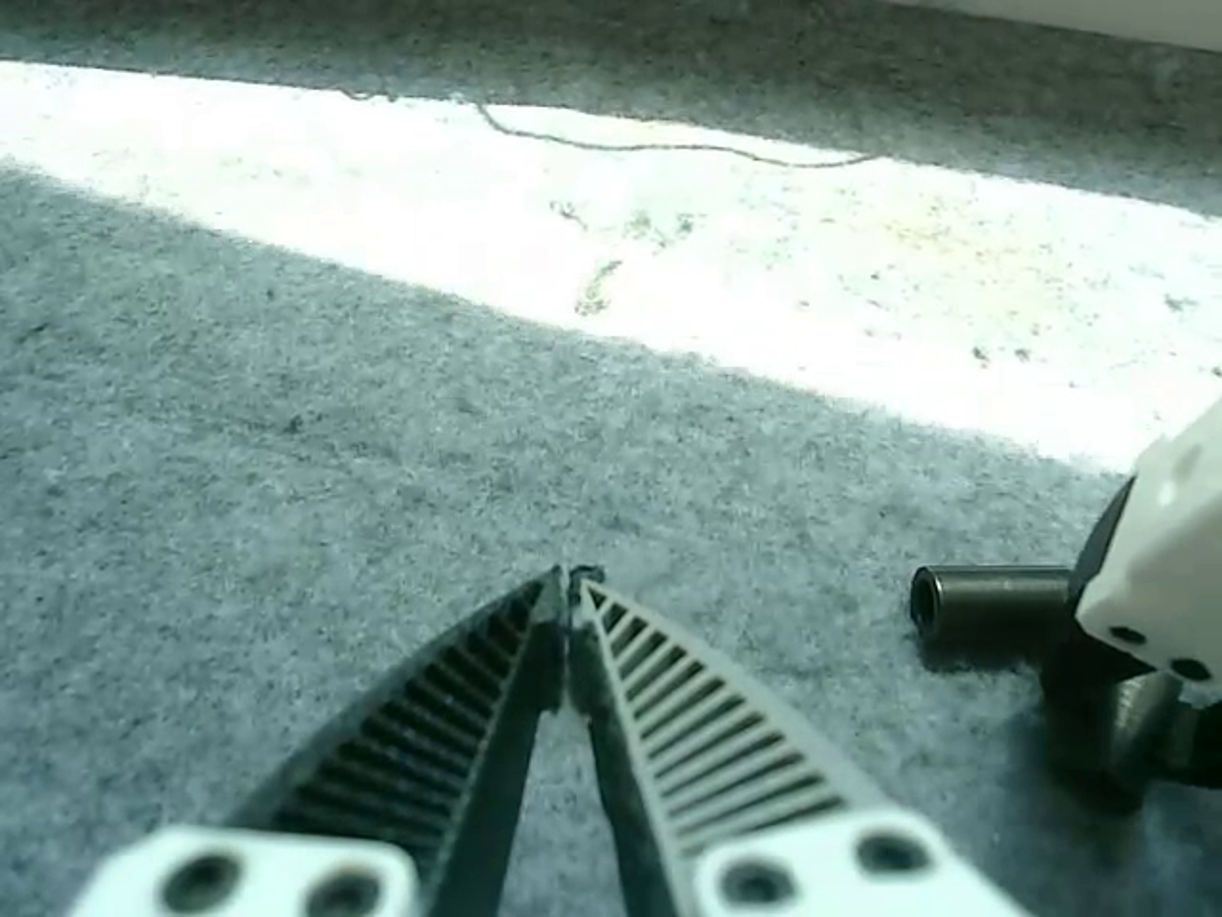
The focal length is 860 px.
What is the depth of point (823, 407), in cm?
24.8
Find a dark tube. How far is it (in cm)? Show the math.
Pixel: (961, 606)
Edge pixels: (990, 566), (990, 648)
Span in the image = 648 − 566 = 82 px
Physical span ≈ 1.9 cm
Distance from the camera = focal length × physical span / span in the image = 860 × 1.9 / 82 = 19.9 cm
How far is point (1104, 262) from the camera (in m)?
0.290
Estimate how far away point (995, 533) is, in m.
0.224
